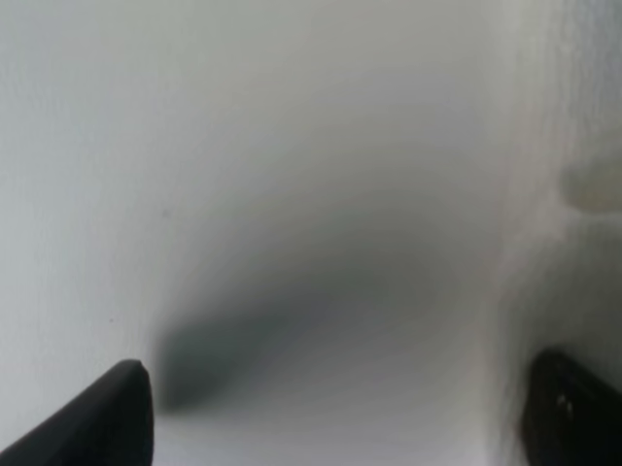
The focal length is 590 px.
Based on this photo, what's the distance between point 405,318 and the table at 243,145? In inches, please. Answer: My estimate is 1.9 inches.
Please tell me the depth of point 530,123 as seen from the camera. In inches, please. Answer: Its depth is about 4.4 inches.
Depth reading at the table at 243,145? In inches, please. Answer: The table at 243,145 sits about 4.6 inches away.
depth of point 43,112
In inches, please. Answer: Around 4.6 inches.
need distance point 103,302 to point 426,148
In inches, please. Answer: Around 2.9 inches.
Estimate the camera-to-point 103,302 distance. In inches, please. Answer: 4.9 inches from the camera.
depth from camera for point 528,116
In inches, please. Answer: The depth is 4.4 inches.
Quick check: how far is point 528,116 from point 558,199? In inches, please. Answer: The distance is about 0.7 inches.
